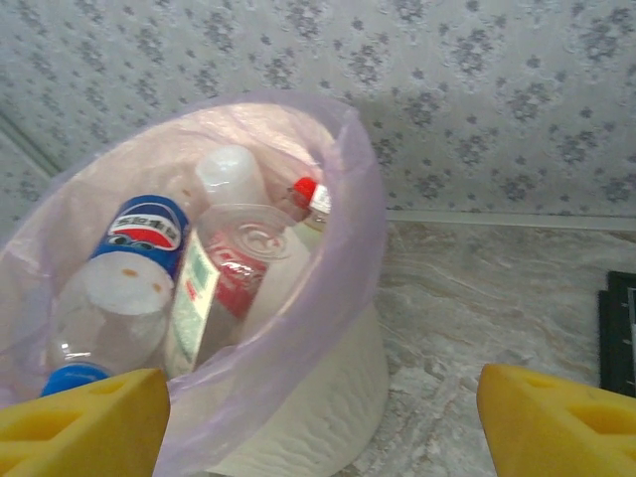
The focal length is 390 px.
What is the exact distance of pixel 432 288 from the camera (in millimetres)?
498

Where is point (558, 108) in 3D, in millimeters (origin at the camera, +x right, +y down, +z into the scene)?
(262, -142, 420)

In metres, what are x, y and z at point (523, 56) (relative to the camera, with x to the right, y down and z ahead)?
(0.207, -0.186, 0.390)

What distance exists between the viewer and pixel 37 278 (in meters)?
0.286

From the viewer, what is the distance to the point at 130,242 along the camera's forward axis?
0.251 m

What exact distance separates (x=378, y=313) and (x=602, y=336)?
0.786 feet

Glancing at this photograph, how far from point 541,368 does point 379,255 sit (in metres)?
0.311

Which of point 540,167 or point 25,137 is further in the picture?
point 25,137

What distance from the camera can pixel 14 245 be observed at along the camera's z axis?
0.285 m

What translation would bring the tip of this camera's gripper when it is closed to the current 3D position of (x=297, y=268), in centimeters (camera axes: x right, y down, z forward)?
(-1.2, -2.0, 11.0)

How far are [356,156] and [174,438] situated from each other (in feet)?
0.517

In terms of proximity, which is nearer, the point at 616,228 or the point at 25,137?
the point at 616,228

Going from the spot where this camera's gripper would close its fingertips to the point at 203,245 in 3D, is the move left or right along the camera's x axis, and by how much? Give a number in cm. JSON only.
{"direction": "left", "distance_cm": 5.9}

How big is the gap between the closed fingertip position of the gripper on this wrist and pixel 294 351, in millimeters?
77

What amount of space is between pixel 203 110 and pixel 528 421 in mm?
327

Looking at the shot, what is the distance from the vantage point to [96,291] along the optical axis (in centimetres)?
21.6

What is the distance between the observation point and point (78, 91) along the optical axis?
633 mm

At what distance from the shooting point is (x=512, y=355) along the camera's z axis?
42.0 cm

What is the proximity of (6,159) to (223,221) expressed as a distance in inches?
31.70

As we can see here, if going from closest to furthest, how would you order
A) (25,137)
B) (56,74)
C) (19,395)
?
(19,395) < (56,74) < (25,137)

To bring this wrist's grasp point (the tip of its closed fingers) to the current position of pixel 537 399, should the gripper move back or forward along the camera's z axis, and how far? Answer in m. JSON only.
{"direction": "back", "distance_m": 0.022}

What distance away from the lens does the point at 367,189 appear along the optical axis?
20.1 cm

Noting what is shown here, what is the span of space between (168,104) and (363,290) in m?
0.527

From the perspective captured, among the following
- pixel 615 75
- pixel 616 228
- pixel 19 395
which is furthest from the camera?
pixel 616 228

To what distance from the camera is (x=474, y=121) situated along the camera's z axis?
1.518ft

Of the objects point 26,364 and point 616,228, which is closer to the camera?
point 26,364

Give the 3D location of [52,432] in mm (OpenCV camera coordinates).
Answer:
(-50, 36, 72)
